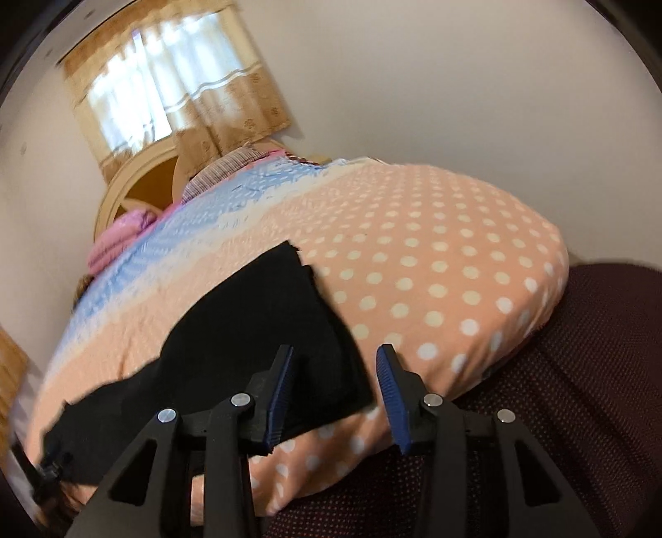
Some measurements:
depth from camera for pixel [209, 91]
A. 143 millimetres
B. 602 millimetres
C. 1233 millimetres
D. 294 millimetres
C.

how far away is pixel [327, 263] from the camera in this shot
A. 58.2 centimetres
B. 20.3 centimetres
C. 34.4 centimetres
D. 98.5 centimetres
B.

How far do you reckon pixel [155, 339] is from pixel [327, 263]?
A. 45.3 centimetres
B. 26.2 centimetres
B.

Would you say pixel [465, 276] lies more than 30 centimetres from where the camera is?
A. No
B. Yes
A.

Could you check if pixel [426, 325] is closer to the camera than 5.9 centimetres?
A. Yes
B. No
B.

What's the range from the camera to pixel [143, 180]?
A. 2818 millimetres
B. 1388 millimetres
B.

